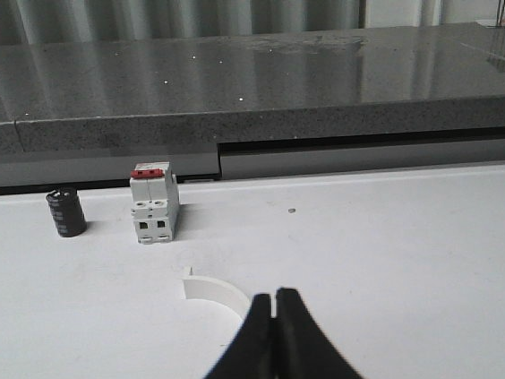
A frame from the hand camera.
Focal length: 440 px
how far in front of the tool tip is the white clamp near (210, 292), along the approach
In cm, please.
22.9 cm
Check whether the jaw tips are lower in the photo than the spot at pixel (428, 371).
no
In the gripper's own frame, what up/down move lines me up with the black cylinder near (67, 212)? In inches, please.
down: 4.0 in
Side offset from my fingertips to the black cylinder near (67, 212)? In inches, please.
left: 8.6 in
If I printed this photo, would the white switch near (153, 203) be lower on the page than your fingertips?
no
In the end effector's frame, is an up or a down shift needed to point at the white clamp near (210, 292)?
down
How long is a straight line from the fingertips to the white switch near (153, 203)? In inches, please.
13.9 in
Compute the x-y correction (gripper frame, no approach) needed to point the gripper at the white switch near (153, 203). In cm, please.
left: 12.4 cm, then down: 8.5 cm
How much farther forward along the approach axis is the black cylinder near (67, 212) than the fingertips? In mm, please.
335 mm
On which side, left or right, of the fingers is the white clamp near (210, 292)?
left
